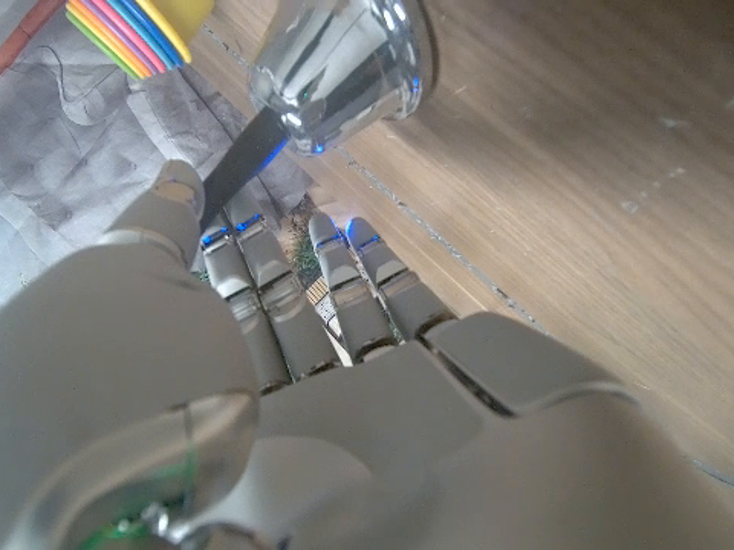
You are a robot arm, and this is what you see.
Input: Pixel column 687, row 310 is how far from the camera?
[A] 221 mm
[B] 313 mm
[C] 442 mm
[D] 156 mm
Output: D
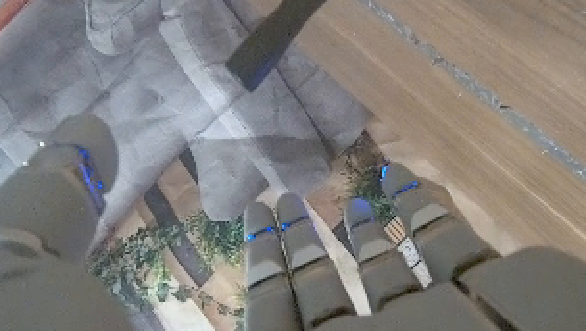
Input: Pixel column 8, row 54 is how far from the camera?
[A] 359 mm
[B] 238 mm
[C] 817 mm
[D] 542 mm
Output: C
